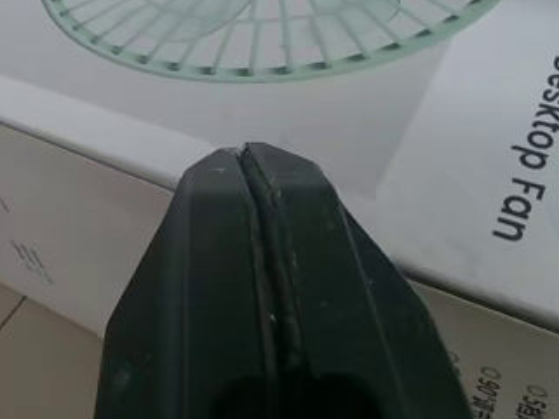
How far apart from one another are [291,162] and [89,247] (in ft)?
0.24

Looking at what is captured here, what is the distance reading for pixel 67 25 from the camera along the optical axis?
0.14 m

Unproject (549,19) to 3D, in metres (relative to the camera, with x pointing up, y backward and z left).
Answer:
(0.037, -0.134, -0.052)

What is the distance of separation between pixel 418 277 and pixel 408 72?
0.143ft

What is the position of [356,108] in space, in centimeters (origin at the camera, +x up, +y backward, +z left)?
(1.8, -12.3, -1.3)

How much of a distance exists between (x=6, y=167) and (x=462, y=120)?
0.09m

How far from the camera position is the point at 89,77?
134 mm

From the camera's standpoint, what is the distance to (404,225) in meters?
0.11

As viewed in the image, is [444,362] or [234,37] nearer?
[444,362]

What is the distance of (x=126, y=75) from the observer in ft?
0.44

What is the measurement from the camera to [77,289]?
17.5 cm

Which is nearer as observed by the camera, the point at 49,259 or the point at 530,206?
the point at 530,206

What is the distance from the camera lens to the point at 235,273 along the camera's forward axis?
2.70 inches

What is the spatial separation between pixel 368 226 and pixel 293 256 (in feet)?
0.12

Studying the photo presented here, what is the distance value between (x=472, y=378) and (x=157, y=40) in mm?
86

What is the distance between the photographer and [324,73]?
0.423 feet

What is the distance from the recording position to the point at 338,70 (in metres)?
0.13

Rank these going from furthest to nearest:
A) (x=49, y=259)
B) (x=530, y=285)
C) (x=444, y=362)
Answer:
(x=49, y=259), (x=530, y=285), (x=444, y=362)

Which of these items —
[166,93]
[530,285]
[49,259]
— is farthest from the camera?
[49,259]

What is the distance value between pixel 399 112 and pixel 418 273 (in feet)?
0.11

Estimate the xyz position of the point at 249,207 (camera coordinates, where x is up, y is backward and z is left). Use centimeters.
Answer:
(0.0, -8.0, 0.3)

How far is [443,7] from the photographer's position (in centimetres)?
13.9

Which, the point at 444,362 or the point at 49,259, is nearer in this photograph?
the point at 444,362
